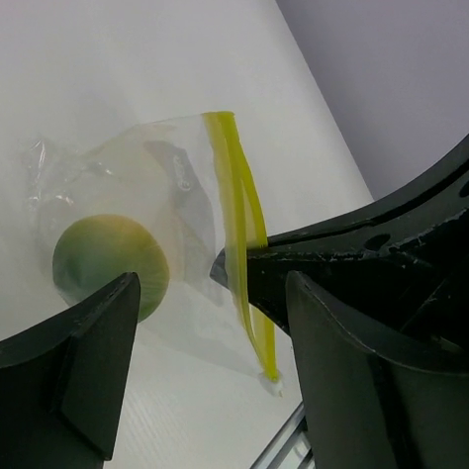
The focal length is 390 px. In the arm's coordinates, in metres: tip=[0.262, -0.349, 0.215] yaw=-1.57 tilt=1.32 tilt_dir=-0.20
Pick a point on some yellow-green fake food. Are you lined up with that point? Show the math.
Yellow-green fake food: pixel (101, 246)
Going straight down, the gripper lands at: (62, 333)
Gap right in the image ≈ -0.014 m (as if seen from straight overhead; perspective puts the point's pixel right of the landing spot)
Gap up in the image ≈ 0.038 m
Image right, in the arm's axes = (cos(yaw), sin(yaw)) = (cos(-1.57), sin(-1.57)) = (0.001, -1.000)
Image up, in the arm's axes = (-sin(yaw), cos(yaw)) = (1.000, 0.001)
Move = gap right * image right + gap up * image up = -0.014 * (0.001, -1.000) + 0.038 * (1.000, 0.001) = (0.038, 0.014) m
Target = tip + move = (0.262, -0.349) + (0.038, 0.014) = (0.300, -0.335) m
Length of the move = sqrt(0.038^2 + 0.014^2) = 0.040 m
Lined up (within 0.02 m)? 0.040 >= 0.02, so no
